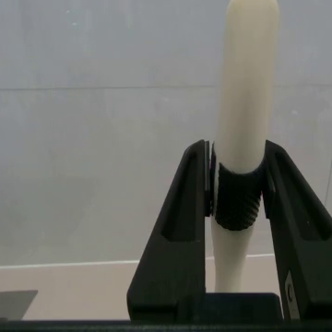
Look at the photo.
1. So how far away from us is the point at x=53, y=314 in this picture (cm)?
Approximately 59.8 cm.
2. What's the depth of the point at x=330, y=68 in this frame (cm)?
Approximately 52.9 cm.
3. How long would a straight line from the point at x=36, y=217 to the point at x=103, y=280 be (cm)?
Approximately 19.7 cm.
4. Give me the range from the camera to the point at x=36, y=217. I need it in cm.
Approximately 70.3 cm.
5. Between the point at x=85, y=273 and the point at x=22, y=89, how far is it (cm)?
Approximately 39.9 cm.
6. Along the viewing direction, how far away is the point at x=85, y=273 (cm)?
Approximately 70.3 cm.
